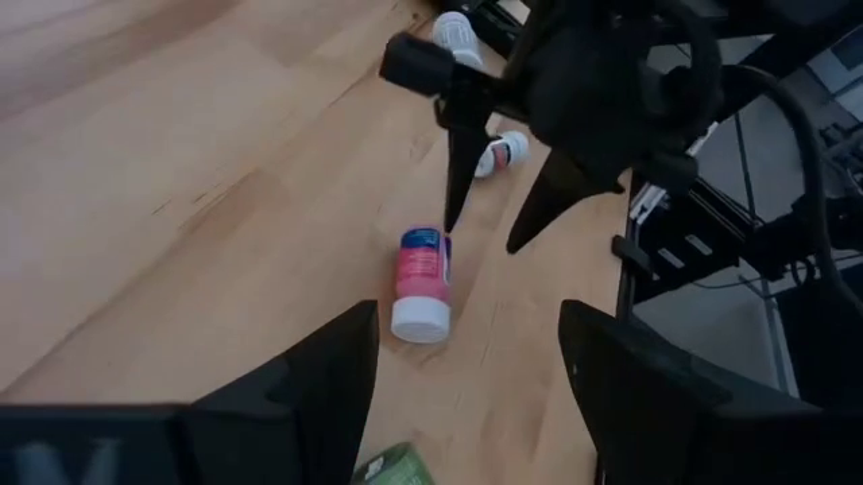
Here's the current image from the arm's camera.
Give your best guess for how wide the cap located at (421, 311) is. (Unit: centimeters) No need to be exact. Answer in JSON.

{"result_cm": 4}

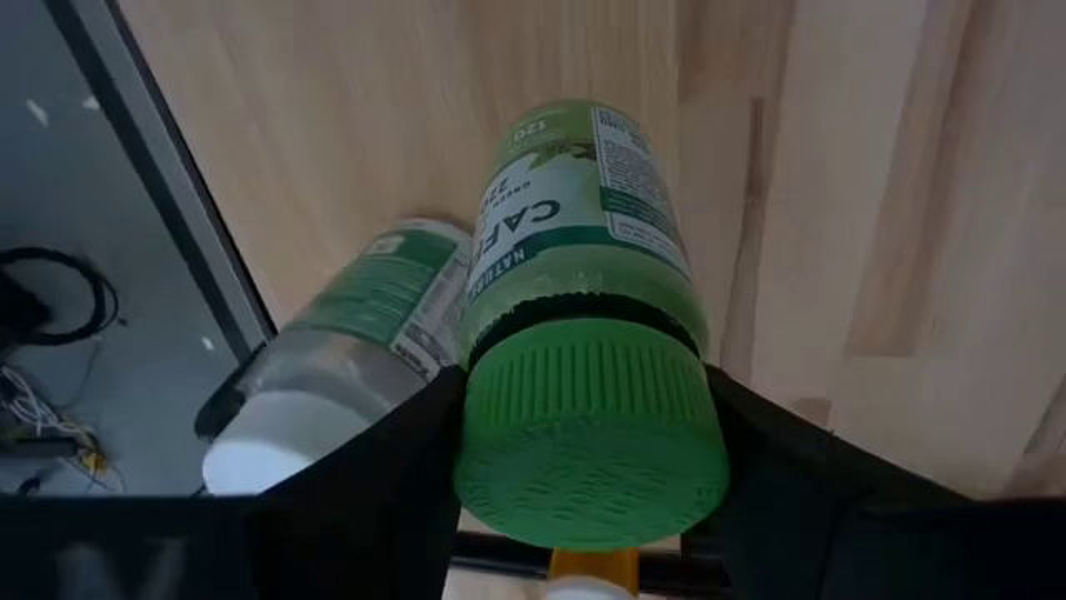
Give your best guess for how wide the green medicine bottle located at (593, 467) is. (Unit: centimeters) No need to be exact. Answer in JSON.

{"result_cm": 5}

